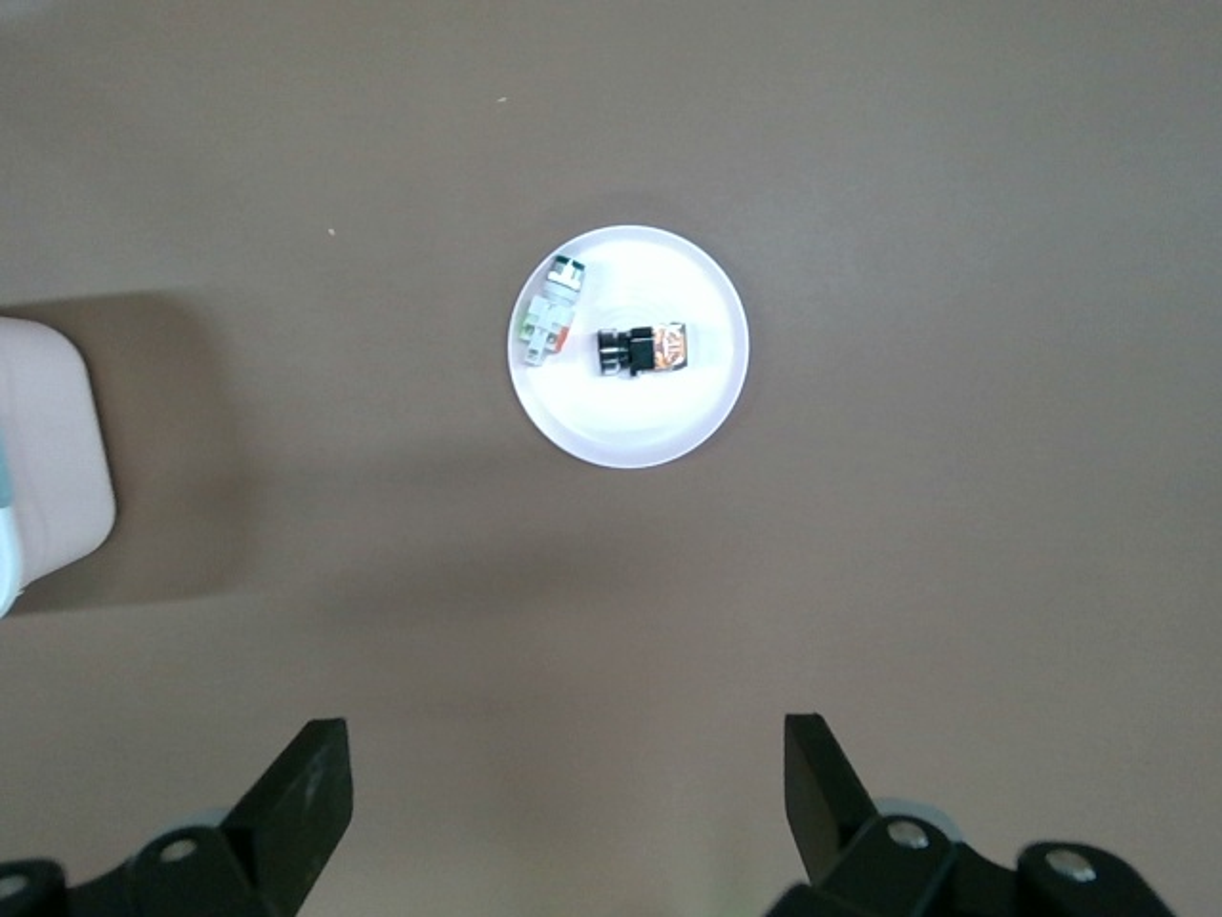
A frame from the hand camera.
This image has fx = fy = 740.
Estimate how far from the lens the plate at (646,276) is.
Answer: 573 mm
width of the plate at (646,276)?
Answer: 184 mm
